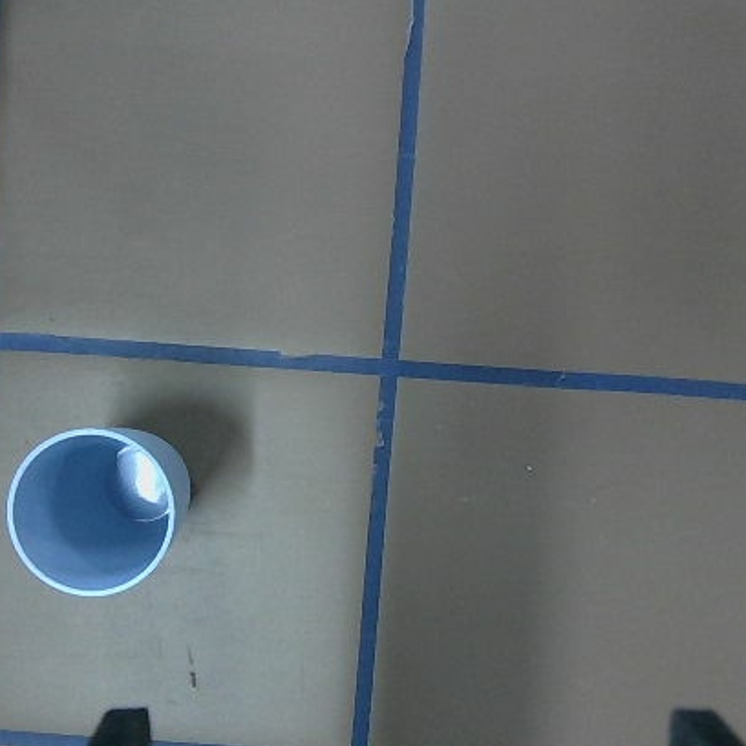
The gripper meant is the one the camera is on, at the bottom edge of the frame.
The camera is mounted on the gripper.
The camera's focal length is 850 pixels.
Q1. Sideways move to line up with the cup at pixel (99, 500), please.
(a) 0.152 m right
(b) 0.152 m left
A1. b

Q2. Camera-to-cup at pixel (99, 500) range?
(a) 1.004 m
(b) 0.494 m
(c) 2.040 m
A2. b

